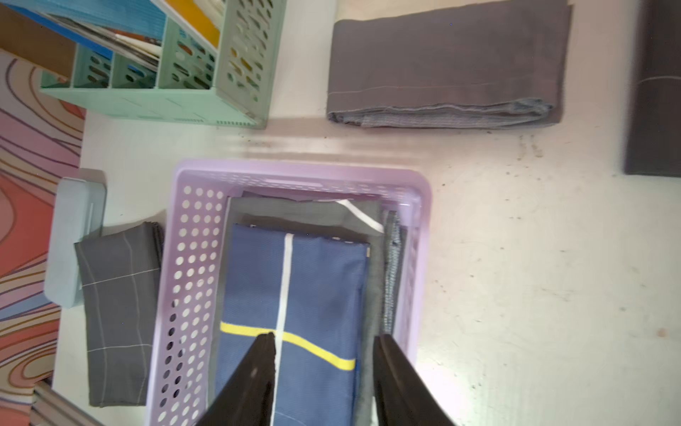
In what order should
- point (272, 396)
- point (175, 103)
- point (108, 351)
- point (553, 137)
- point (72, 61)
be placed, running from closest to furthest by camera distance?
point (272, 396), point (553, 137), point (175, 103), point (72, 61), point (108, 351)

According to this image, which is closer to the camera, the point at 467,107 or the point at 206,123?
the point at 467,107

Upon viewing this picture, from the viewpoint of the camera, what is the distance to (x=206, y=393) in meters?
0.324

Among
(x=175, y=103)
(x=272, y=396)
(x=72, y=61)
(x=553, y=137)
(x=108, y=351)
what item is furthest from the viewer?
(x=108, y=351)

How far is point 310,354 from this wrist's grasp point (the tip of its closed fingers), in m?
0.165

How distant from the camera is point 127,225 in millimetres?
390

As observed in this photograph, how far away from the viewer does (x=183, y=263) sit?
27.7 cm

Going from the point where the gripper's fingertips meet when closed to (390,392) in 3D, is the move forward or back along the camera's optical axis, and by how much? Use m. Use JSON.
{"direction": "back", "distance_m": 0.019}

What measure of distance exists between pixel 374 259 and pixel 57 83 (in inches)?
19.43

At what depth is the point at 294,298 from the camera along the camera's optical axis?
248mm

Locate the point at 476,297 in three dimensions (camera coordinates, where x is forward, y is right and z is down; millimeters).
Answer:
(230, 141, 76)

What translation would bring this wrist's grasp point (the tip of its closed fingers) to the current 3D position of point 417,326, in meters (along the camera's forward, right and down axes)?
(0.085, 0.065, 0.029)

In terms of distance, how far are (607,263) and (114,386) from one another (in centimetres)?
61.5

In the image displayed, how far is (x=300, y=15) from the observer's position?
1.035ft

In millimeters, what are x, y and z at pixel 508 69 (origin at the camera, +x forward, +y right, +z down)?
(214, 159, -120)

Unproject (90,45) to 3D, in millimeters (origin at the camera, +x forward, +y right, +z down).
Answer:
(313, -318, -206)

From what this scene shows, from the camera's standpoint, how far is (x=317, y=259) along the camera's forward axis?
0.792 feet

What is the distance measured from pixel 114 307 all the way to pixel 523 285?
1.773ft

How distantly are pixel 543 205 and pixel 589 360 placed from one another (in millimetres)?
127

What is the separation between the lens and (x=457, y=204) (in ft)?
0.788

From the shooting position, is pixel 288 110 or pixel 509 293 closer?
pixel 509 293

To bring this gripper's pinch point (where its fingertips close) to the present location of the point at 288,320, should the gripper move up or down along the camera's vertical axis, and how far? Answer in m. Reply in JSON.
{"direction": "down", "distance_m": 0.053}

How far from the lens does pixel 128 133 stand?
403mm

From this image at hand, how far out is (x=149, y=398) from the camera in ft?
0.854

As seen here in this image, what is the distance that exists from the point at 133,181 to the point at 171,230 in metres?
0.211

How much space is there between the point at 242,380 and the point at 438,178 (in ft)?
0.780

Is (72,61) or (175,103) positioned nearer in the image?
(175,103)
